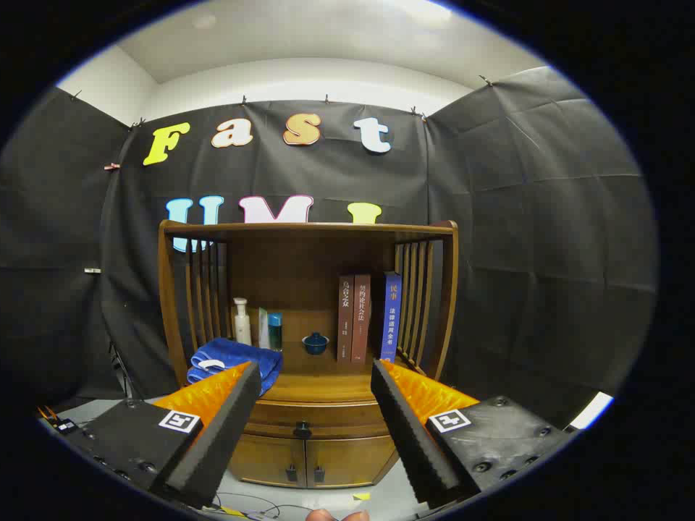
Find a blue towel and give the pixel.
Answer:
(234, 360)

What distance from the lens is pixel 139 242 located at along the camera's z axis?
34.33 inches

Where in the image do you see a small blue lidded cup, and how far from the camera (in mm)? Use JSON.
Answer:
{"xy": [315, 342], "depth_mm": 611}

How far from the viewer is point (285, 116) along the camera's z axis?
1.050 metres

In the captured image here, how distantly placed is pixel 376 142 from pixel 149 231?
131.5 cm

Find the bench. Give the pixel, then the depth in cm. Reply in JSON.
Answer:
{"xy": [313, 388], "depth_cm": 43.8}

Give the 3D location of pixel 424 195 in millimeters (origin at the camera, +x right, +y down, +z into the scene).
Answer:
(407, -385, 1150)

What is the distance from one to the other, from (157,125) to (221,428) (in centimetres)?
172.8

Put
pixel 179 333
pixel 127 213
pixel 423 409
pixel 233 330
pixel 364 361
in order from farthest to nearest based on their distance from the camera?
pixel 127 213 → pixel 233 330 → pixel 364 361 → pixel 179 333 → pixel 423 409

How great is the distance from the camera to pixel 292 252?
713 millimetres

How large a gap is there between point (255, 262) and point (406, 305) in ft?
1.542

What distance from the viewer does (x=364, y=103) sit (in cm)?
115.8

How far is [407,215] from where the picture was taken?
1.129m

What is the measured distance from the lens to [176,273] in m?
0.892

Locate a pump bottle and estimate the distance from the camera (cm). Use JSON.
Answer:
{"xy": [242, 321], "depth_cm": 58.0}

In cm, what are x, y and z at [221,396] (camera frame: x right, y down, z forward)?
(-5.9, 7.6, 8.5)

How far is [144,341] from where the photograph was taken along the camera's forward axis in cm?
87.8

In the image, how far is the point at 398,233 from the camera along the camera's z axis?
42.2 cm

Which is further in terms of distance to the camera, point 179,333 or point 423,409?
point 179,333

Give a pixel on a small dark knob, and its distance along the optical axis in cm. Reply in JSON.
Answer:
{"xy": [302, 431], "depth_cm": 35.9}

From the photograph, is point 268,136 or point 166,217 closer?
point 166,217

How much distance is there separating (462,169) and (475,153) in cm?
13.1
